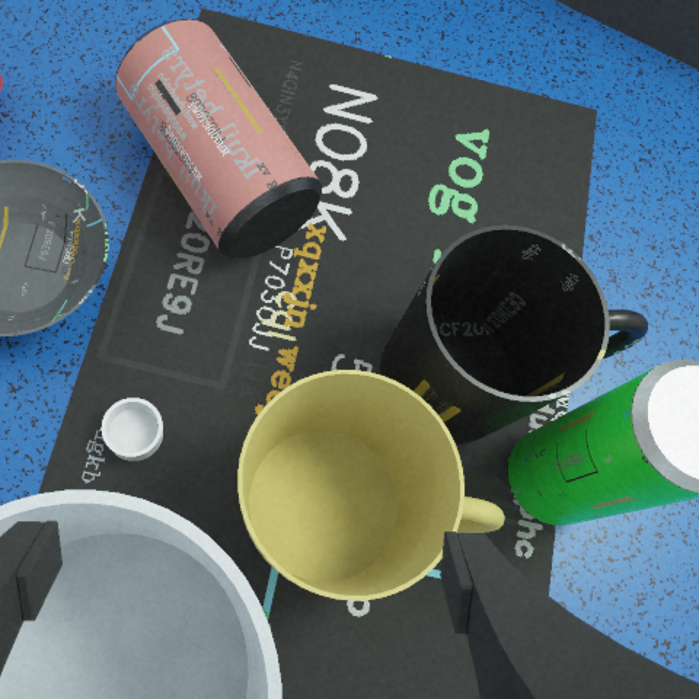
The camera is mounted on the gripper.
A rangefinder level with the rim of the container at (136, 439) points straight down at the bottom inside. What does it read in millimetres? 13 mm
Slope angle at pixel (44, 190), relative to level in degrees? 51°
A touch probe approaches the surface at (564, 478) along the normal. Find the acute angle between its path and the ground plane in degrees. 0°
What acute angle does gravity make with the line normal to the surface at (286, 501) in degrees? 0°
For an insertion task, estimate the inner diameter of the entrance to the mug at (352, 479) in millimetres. 93 mm
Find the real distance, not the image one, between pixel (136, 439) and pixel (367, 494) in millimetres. 125 mm
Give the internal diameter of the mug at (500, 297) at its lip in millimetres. 78 mm
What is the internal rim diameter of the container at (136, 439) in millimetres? 27 mm
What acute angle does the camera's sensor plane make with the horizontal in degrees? 21°
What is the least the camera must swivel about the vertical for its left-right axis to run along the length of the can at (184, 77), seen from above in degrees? 56°
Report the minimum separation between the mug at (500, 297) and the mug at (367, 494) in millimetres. 13 mm
